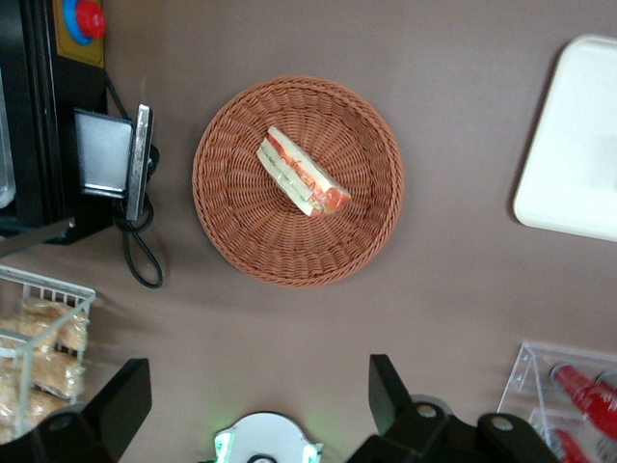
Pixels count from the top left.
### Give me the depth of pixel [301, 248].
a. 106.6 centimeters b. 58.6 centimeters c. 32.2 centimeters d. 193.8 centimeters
b.

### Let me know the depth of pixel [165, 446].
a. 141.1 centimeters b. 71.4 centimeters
b.

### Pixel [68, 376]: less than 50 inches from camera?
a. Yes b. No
a.

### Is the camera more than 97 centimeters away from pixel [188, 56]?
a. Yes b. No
b.

